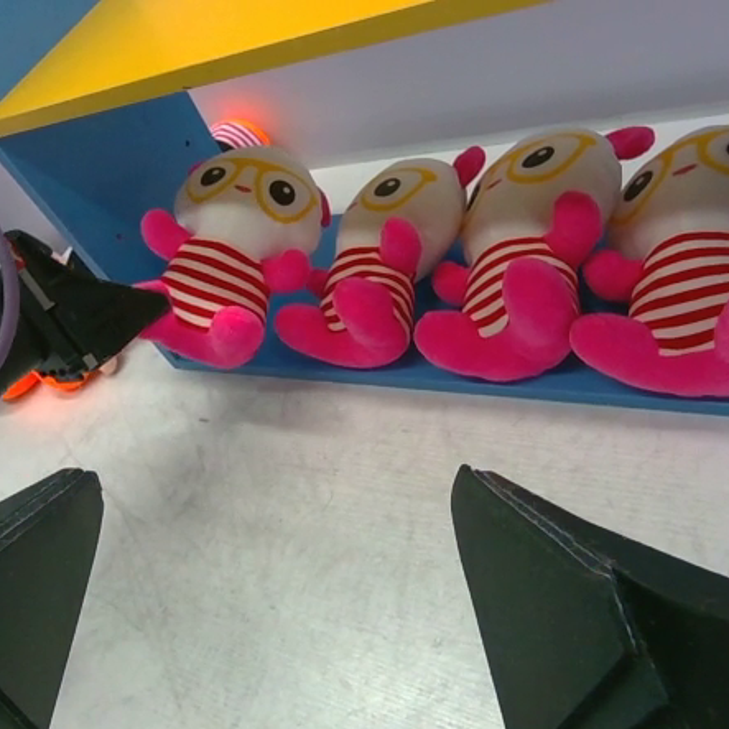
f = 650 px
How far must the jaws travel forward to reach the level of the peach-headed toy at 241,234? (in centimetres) I'd say 32.3 cm.
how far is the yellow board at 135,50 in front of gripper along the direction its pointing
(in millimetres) About 326 mm along the axis.
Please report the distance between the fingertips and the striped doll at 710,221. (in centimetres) Around 35.0 cm to the striped doll at 710,221.
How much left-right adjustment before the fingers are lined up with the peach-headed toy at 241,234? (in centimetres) 2.4 cm to the left or so.
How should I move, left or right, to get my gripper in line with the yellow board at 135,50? Should be left.
